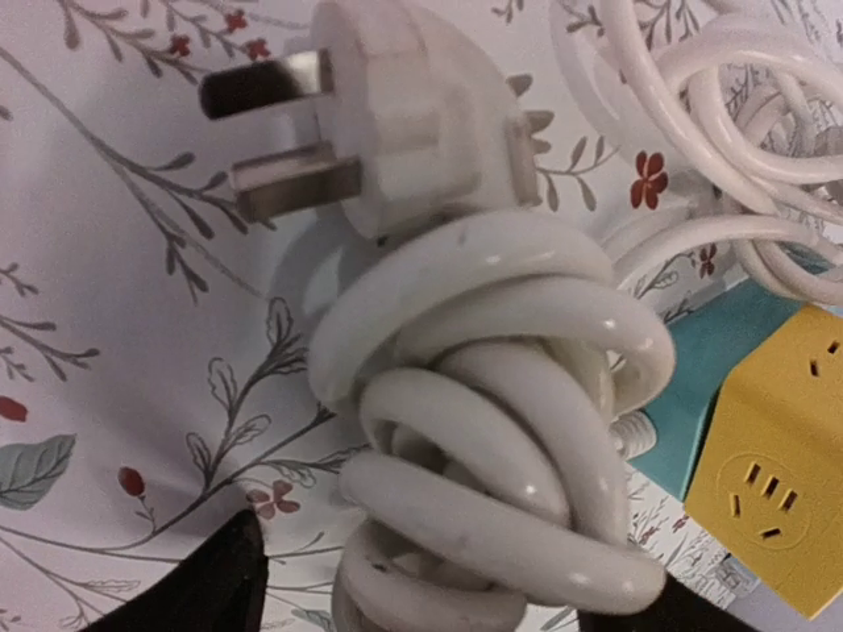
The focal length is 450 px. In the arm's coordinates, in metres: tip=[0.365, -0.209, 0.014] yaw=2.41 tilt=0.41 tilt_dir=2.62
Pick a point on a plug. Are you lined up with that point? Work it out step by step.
Plug: pixel (426, 128)
Where the gripper would land: (393, 496)
Gap right in the picture ~ -0.007 m (measured parallel to the ground, though from here the point appears right of the landing spot)
Gap up in the picture ~ 0.084 m
Picture right, in the arm's axes = (cos(yaw), sin(yaw)) = (cos(2.41), sin(2.41)) = (-0.744, 0.668)
Picture up, in the arm's axes = (-sin(yaw), cos(yaw)) = (-0.668, -0.744)
Move = gap right * picture right + gap up * picture up = -0.007 * (-0.744, 0.668) + 0.084 * (-0.668, -0.744) = (-0.051, -0.067) m
Goal = tip + move = (0.365, -0.209) + (-0.051, -0.067) = (0.314, -0.276) m
Length of the move = sqrt((-0.051)**2 + (-0.067)**2) = 0.084 m
Lined up (within 0.02 m)? 0.084 >= 0.02, so no
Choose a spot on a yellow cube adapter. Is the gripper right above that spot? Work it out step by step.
Yellow cube adapter: pixel (765, 493)
Where the gripper would land: (393, 496)
Gap right in the picture ~ 0.078 m
Gap up in the picture ~ 0.009 m
Picture right, in the arm's axes = (cos(yaw), sin(yaw)) = (cos(2.41), sin(2.41)) = (-0.744, 0.668)
Picture up, in the arm's axes = (-sin(yaw), cos(yaw)) = (-0.668, -0.744)
Move = gap right * picture right + gap up * picture up = 0.078 * (-0.744, 0.668) + 0.009 * (-0.668, -0.744) = (-0.064, 0.045) m
Goal = tip + move = (0.365, -0.209) + (-0.064, 0.045) = (0.301, -0.164) m
Length of the move = sqrt((-0.064)**2 + 0.045**2) = 0.078 m
Lined up (within 0.02 m)? 0.078 >= 0.02, so no
